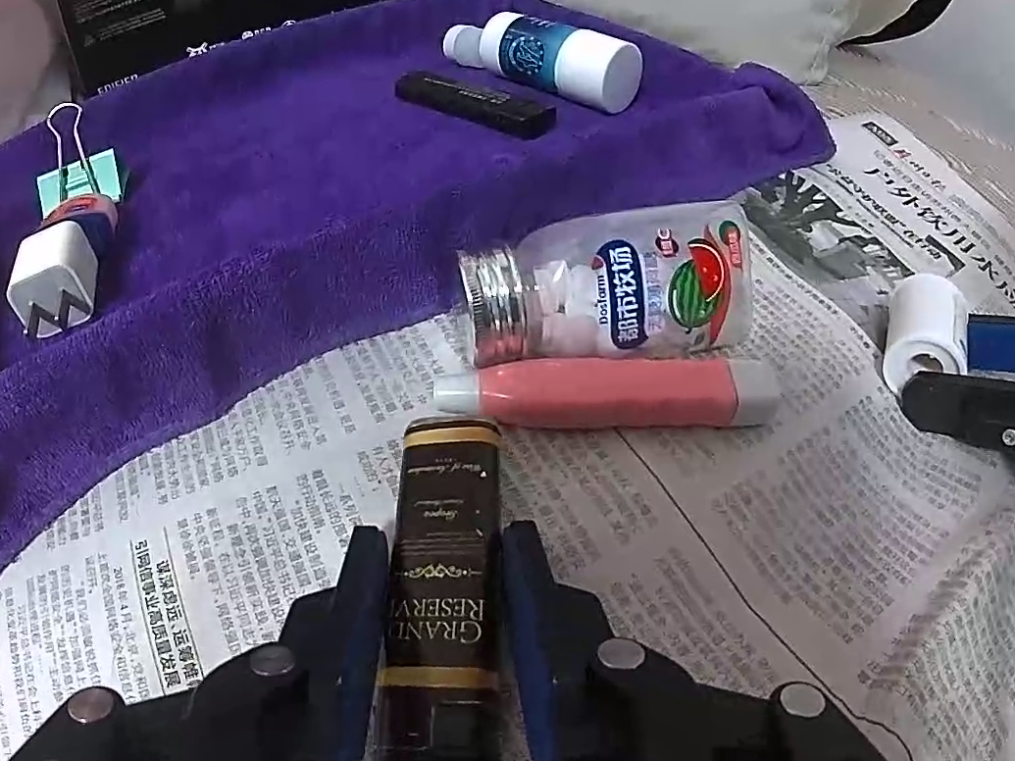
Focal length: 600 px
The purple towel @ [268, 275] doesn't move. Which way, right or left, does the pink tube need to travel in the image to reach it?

left

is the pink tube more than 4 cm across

nope

